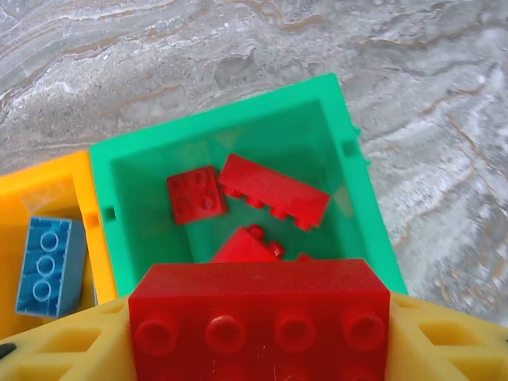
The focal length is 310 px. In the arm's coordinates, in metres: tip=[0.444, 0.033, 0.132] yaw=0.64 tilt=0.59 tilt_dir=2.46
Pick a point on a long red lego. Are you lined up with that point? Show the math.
Long red lego: at (260, 309)
Spot straight below the gripper: (258, 308)
Gap right in the image ≈ 0.005 m
Gap up in the image ≈ 0.005 m
Image right, in the arm's axes = (cos(yaw), sin(yaw)) = (cos(0.64), sin(0.64)) = (0.802, 0.597)
Image up, in the arm's axes = (-sin(yaw), cos(yaw)) = (-0.597, 0.802)
Move = gap right × image right + gap up × image up = 0.005 × (0.802, 0.597) + 0.005 × (-0.597, 0.802) = (0.001, 0.007) m
New position = tip + move = (0.444, 0.033) + (0.001, 0.007) = (0.445, 0.040) m
Length of the move = √(0.001² + 0.007²) = 0.007 m
Lined up (within 0.02 m)? 0.007 < 0.02, so yes
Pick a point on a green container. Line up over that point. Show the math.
Green container: at (214, 119)
Spot straight below the gripper: (258, 308)
Gap right in the image ≈ -0.024 m
Gap up in the image ≈ 0.073 m
Image right, in the arm's axes = (cos(yaw), sin(yaw)) = (cos(0.64), sin(0.64)) = (0.802, 0.597)
Image up, in the arm's axes = (-sin(yaw), cos(yaw)) = (-0.597, 0.802)
Move = gap right × image right + gap up × image up = -0.024 × (0.802, 0.597) + 0.073 × (-0.597, 0.802) = (-0.063, 0.044) m
New position = tip + move = (0.444, 0.033) + (-0.063, 0.044) = (0.381, 0.077) m
Length of the move = √((-0.063)² + 0.044²) = 0.077 m
Lined up to begin with (within 0.02 m)? 0.077 ≥ 0.02, so no
